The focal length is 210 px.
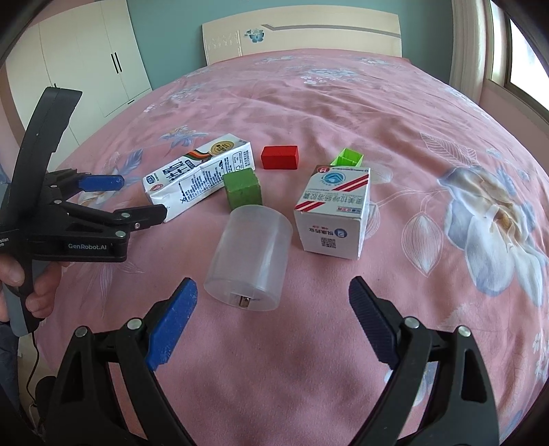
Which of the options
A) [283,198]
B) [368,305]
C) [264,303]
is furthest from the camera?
[283,198]

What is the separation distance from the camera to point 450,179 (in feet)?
0.579

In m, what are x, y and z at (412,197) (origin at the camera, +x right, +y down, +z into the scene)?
(0.132, -0.026, 0.166)

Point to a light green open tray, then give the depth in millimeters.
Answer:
(348, 158), 199 millimeters

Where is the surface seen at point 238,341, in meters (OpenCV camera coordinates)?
(-0.022, 0.074, 0.118)

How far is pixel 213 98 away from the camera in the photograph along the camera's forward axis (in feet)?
1.608

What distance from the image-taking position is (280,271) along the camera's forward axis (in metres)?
0.125

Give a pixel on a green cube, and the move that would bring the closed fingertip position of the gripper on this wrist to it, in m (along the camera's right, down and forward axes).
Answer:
[242, 187], offset (-0.027, -0.069, 0.053)

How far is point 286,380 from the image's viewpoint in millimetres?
97

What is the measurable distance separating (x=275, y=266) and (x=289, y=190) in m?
0.105

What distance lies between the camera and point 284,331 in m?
0.119

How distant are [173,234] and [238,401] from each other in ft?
0.499

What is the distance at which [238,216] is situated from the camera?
13.6cm

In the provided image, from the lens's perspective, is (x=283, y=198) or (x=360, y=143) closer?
(x=283, y=198)

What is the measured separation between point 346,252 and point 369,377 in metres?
0.086

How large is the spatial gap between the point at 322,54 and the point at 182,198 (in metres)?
1.495

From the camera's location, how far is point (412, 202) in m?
0.162

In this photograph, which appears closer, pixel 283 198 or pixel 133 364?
pixel 133 364

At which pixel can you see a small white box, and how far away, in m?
(335, 213), 0.121 m

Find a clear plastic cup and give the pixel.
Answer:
[250, 257]

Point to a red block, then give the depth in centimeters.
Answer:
[280, 157], 22.4 centimeters

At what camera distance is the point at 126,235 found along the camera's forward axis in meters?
0.111
